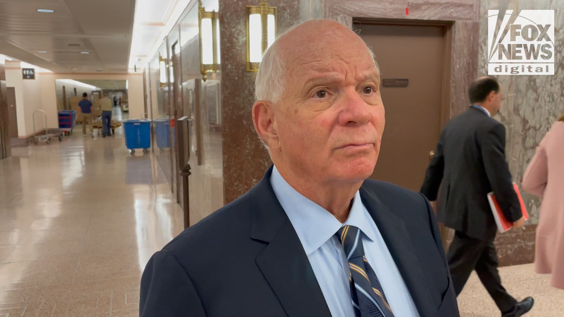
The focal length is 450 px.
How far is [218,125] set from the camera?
12.8 ft

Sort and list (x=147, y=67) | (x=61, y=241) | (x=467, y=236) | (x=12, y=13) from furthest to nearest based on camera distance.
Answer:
(x=147, y=67) → (x=12, y=13) → (x=61, y=241) → (x=467, y=236)

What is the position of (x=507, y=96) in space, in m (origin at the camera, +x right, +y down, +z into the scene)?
(2.07, -0.57, 4.14)

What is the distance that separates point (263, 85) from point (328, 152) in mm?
254

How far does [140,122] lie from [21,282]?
10.5m

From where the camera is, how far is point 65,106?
94.9ft

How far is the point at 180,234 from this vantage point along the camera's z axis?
1.06 m

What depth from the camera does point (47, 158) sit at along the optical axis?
13188 millimetres

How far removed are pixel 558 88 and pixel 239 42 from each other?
120 inches

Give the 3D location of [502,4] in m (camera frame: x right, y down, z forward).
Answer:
(1.97, -1.38, 4.04)

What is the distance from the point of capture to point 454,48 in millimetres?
4012

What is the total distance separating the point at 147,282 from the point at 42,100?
2524 centimetres

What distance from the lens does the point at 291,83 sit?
1043 millimetres

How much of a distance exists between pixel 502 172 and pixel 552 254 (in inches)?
24.8

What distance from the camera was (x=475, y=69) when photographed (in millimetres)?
4062

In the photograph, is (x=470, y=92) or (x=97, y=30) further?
(x=97, y=30)

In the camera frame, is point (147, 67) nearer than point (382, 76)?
No

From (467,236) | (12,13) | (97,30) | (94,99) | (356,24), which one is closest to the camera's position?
(467,236)

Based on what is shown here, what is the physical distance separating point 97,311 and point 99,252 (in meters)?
1.52

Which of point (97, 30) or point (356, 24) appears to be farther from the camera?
point (97, 30)

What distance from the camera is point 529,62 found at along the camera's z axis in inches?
164

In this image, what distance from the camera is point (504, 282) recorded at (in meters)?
4.04

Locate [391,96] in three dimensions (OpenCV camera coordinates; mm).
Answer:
(990, -562, 4086)
